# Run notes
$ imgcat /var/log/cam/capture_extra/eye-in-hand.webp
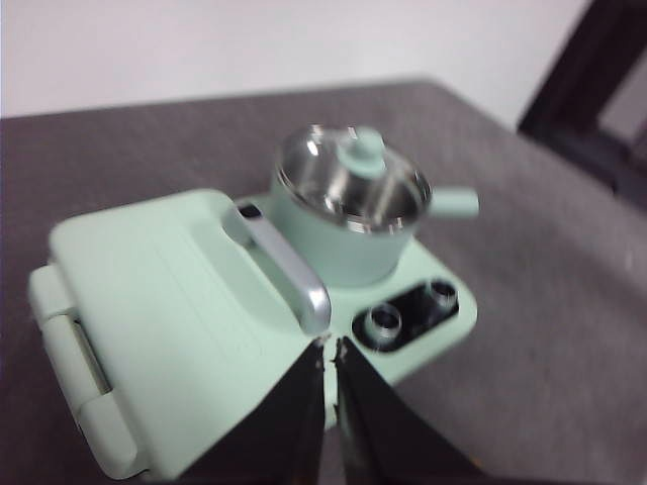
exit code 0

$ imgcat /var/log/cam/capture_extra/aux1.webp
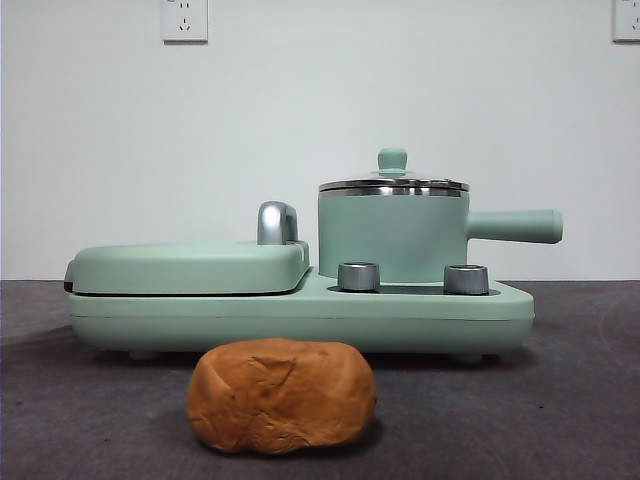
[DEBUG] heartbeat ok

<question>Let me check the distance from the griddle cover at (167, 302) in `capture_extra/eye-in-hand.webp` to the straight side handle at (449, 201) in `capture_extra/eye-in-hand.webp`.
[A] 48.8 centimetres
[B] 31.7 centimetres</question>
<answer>[B]</answer>
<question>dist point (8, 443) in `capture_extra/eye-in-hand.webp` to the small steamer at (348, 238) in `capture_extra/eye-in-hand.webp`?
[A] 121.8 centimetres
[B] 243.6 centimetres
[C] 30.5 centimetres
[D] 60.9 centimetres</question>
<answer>[C]</answer>
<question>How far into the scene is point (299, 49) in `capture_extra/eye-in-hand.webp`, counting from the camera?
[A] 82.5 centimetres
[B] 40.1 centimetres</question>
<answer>[A]</answer>
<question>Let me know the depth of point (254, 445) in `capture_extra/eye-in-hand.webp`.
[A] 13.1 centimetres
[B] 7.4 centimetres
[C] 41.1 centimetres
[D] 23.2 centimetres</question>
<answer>[B]</answer>
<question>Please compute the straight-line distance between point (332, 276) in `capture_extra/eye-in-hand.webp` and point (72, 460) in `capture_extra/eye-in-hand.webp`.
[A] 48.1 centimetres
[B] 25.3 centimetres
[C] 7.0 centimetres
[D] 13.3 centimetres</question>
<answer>[B]</answer>
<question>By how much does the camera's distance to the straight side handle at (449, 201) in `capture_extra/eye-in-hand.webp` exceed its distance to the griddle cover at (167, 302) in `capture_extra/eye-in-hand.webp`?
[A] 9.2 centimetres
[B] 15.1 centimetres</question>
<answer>[B]</answer>
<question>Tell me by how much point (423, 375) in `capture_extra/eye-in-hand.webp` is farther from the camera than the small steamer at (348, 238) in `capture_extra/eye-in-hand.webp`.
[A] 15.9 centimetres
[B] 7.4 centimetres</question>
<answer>[B]</answer>
